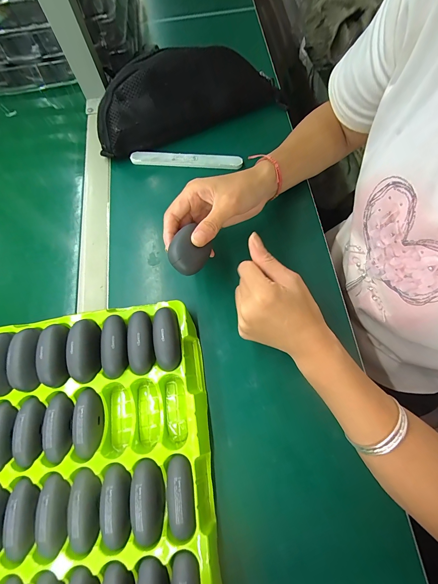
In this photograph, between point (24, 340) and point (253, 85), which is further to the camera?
point (253, 85)

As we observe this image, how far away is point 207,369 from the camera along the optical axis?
31.5 cm

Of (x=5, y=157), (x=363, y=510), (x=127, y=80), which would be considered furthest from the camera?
(x=5, y=157)

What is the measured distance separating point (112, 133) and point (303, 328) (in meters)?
0.38

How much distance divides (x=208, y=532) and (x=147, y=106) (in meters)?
0.52

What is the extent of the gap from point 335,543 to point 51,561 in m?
0.27

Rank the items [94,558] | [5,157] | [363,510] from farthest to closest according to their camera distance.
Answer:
[5,157] → [363,510] → [94,558]

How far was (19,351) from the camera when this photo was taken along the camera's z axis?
0.29m

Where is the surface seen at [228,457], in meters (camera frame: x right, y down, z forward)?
(0.010, 0.175, 0.283)

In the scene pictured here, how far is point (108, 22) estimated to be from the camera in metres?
0.45

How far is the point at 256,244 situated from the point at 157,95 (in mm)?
292

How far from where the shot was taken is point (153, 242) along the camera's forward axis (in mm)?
381

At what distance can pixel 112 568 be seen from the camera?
23.7 cm

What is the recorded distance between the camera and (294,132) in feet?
1.23

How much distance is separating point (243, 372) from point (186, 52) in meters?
0.45

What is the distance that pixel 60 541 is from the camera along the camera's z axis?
248 mm

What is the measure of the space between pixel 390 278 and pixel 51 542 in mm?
417

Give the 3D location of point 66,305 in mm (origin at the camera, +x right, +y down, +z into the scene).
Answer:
(-618, 55, 1086)

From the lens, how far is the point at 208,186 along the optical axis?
291 millimetres

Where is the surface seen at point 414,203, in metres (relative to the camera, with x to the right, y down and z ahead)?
(0.177, -0.080, 0.242)

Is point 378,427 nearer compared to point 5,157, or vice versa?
point 378,427

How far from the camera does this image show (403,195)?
25.3 centimetres

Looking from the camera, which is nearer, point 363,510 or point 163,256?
point 363,510
